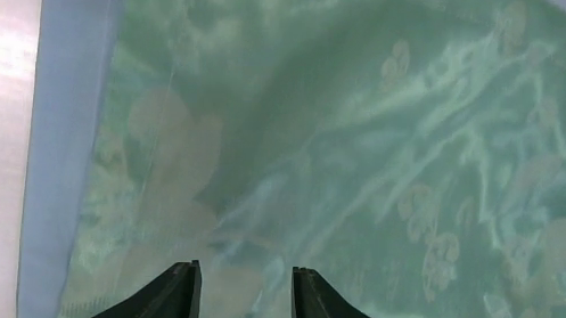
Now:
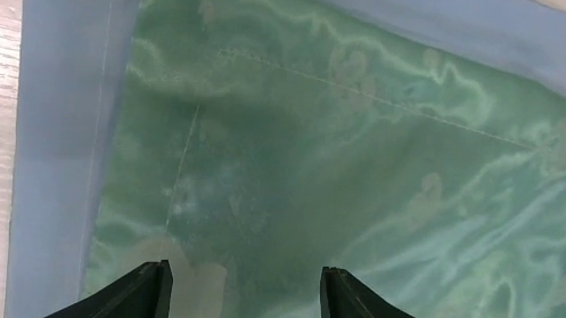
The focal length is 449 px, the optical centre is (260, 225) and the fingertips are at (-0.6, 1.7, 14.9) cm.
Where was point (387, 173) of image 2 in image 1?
[362, 41]
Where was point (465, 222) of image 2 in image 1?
[432, 96]
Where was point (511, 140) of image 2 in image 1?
[471, 17]
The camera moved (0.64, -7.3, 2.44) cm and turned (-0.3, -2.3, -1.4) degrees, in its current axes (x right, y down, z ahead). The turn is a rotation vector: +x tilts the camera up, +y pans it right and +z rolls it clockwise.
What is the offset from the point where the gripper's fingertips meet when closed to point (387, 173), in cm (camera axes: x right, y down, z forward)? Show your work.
In image 1: (362, 41)
Lens distortion: small
Without the rotation = (362, 41) rotated by (0.3, 2.3, 1.4) degrees = (386, 39)
Parallax in y = 39 − 173 = -134 px
Pixels from centre = 39 − 225 = -186 px
Depth = (focal length × move down − pixels from centre × move ahead) ÷ parallax = (449 × (-7.3) − (-186) × 2.44) ÷ (-134) = (-3277.7 − (-453.84)) ÷ (-134) = -2823.86 ÷ (-134) = 21.1 cm
Right of the camera = (x − centre x) × depth ÷ focal length = (387 − 260) × 21.1 ÷ 449 = 6.0 cm
Down from the camera = (y − centre y) × depth ÷ focal length = (173 − 225) × 21.1 ÷ 449 = -2.4 cm
Offset = (right, down, depth) − fingertips = (6.0, -2.4, 21.1) − (-0.6, 1.7, 14.9) = (6.6, -4.1, 6.2) cm
Would closing now pinch that exact spot? no
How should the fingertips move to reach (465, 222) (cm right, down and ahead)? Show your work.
In image 1: (432, 96)
Lens distortion: small
Without the rotation = (432, 96) rotated by (0.3, 2.3, 1.4) degrees = (456, 96)
Parallax in y = 96 − 222 = -126 px
Pixels from centre = 96 − 225 = -129 px
Depth = (focal length × move down − pixels from centre × move ahead) ÷ parallax = (449 × (-7.3) − (-129) × 2.44) ÷ (-126) = (-3277.7 − (-314.76)) ÷ (-126) = -2962.94 ÷ (-126) = 23.5 cm
Right of the camera = (x − centre x) × depth ÷ focal length = (465 − 260) × 23.5 ÷ 449 = 10.7 cm
Down from the camera = (y − centre y) × depth ÷ focal length = (222 − 225) × 23.5 ÷ 449 = -0.2 cm
Offset = (right, down, depth) − fingertips = (10.7, -0.2, 23.5) − (-0.6, 1.7, 14.9) = (11.3, -1.9, 8.6) cm
Would closing now pinch that exact spot? no
